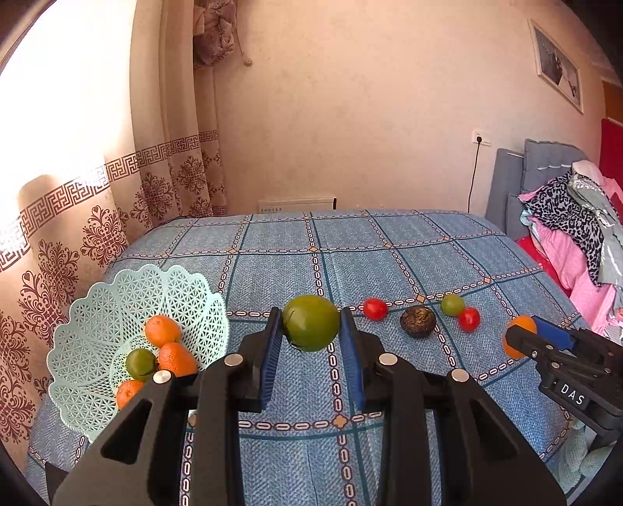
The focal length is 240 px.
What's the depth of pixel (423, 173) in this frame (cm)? Roughly 121.0 centimetres
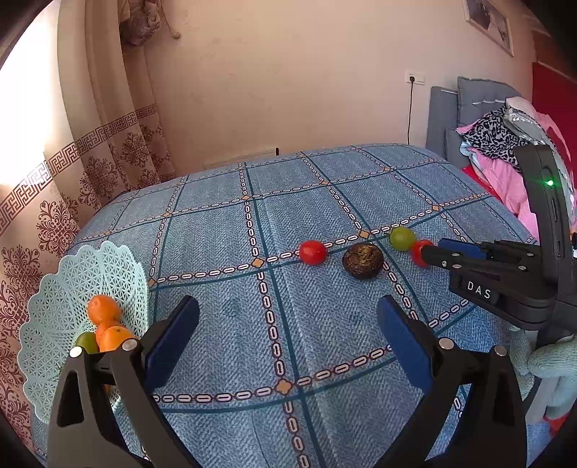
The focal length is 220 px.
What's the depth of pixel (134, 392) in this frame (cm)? Roughly 4.1 centimetres
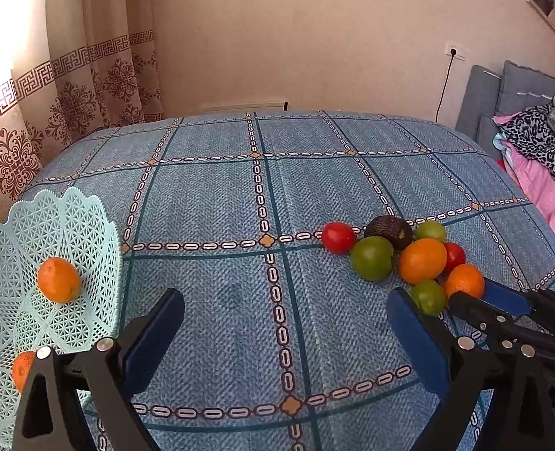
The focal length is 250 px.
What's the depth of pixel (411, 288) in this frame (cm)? Roughly 18.3 centimetres
